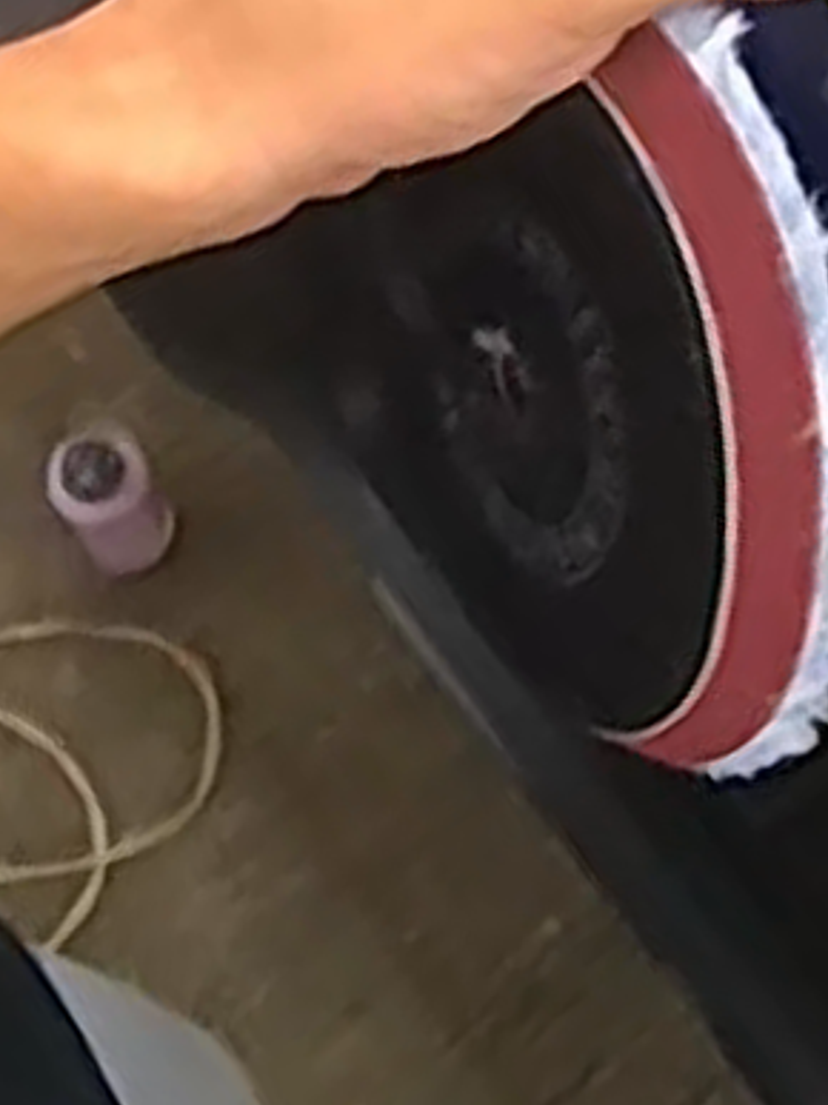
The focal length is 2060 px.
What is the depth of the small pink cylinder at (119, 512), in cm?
139.4
